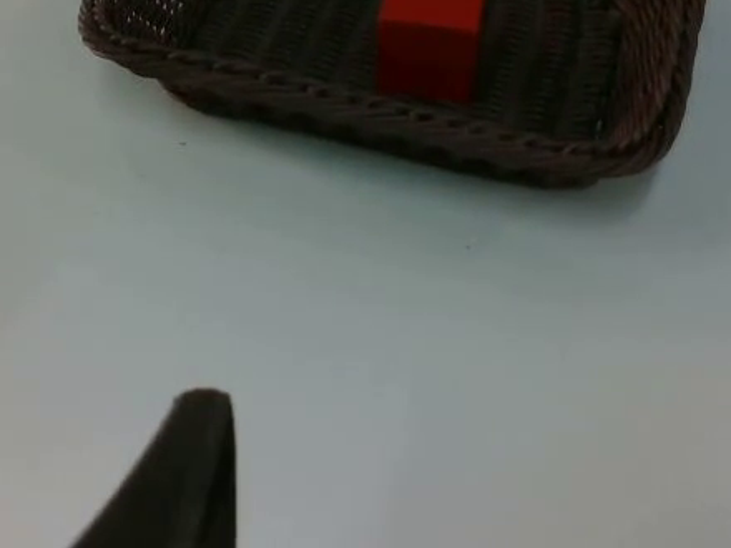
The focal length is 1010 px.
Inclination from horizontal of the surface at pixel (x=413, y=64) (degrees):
89
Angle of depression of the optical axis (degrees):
55
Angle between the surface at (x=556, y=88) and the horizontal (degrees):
2
